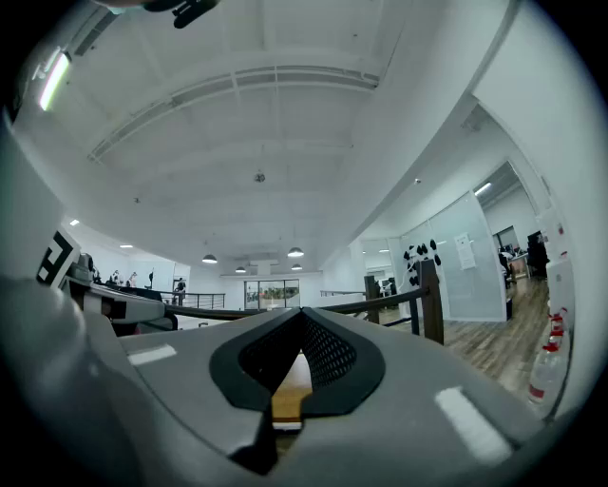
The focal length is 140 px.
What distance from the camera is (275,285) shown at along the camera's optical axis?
6.202 m

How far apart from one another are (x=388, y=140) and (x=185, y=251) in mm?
6697

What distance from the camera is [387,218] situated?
12.969ft

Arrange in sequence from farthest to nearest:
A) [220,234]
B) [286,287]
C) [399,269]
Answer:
[286,287], [220,234], [399,269]

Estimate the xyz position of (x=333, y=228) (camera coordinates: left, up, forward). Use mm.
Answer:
(-821, 263, 3991)

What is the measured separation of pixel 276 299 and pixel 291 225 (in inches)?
132.47

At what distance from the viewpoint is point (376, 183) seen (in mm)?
1785

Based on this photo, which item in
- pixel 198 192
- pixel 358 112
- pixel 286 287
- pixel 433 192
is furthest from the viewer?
pixel 286 287

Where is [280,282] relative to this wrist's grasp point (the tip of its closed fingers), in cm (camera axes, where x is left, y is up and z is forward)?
(109.1, -194.3, 616.5)

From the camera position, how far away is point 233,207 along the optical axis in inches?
148.77

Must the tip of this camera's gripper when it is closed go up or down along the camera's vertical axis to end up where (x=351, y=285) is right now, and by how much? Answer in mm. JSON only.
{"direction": "down", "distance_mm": 1273}

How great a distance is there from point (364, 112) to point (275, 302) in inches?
266.71

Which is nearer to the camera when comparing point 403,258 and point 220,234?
point 403,258

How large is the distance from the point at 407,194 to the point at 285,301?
5978mm

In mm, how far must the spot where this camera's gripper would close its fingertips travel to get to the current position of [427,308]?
1624

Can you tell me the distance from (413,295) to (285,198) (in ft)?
11.284

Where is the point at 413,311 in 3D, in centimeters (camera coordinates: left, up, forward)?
(-97.0, -65.6, 101.1)

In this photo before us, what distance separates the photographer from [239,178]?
114.11 inches

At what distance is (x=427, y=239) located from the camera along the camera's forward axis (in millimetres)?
2893

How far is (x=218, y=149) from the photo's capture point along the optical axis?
2187 mm

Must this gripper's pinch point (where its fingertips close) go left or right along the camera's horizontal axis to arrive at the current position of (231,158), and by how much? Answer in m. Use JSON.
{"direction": "left", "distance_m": 1.432}

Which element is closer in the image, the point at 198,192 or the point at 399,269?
the point at 198,192

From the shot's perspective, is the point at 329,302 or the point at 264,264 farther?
the point at 264,264

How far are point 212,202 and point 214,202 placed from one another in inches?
2.21

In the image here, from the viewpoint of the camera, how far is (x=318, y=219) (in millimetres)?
4829

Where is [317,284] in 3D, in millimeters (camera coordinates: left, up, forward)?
(-577, -2108, 6232)

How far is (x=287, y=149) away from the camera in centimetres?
242.3
